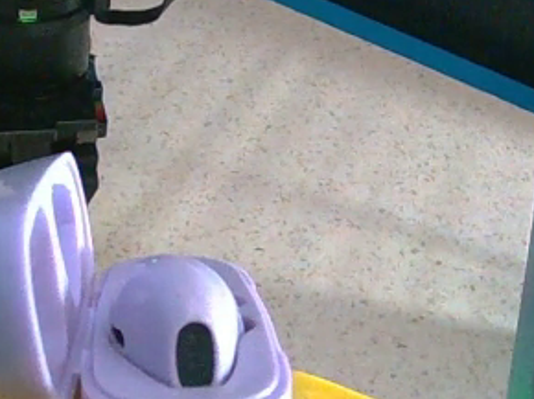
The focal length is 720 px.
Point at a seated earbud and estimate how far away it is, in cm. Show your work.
Location: (172, 313)
Edges: (109, 321), (240, 321)
Span in pixels = 240 - 109 = 131 px
Physical span: about 1.2 cm
Distance = focal length * physical span / span in pixels = 720 * 1.2 / 131 = 6.6 cm
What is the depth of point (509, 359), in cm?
39.3
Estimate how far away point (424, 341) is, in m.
0.391
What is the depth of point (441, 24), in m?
0.656
